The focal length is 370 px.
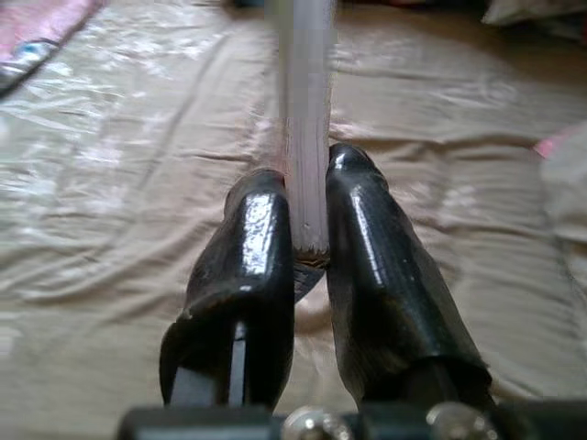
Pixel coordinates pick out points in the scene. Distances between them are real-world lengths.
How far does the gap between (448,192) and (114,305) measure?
0.459 metres

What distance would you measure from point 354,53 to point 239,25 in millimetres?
283

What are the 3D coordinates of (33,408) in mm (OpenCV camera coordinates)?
(-249, 185, 356)

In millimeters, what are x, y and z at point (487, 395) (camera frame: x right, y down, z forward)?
(37, 33, 68)

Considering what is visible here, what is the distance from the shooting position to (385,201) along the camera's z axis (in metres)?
0.069

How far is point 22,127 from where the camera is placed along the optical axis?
0.627 meters

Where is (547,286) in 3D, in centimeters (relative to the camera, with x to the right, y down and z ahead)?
(29.8, 7.9, 41.7)

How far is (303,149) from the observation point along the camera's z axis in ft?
0.239

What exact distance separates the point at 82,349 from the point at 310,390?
24.6 centimetres

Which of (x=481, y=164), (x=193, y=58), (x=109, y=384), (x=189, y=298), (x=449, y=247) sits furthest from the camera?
(x=193, y=58)

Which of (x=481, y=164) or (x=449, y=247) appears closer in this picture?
(x=449, y=247)

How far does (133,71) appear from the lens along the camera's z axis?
0.733 m

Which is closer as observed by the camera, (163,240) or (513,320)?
(513,320)

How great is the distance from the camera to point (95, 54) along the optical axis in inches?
30.62

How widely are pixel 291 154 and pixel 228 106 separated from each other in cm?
61.4

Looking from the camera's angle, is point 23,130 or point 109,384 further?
point 23,130

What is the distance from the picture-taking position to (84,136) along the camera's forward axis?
61.2 centimetres

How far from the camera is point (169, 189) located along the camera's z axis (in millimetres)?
532

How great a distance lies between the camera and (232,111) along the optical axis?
2.102ft

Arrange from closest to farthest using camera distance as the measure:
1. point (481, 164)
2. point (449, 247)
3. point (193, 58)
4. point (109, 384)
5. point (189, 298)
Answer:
1. point (189, 298)
2. point (109, 384)
3. point (449, 247)
4. point (481, 164)
5. point (193, 58)

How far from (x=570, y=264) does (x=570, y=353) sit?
0.098 metres

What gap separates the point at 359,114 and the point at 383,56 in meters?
0.201

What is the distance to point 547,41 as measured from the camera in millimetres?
767
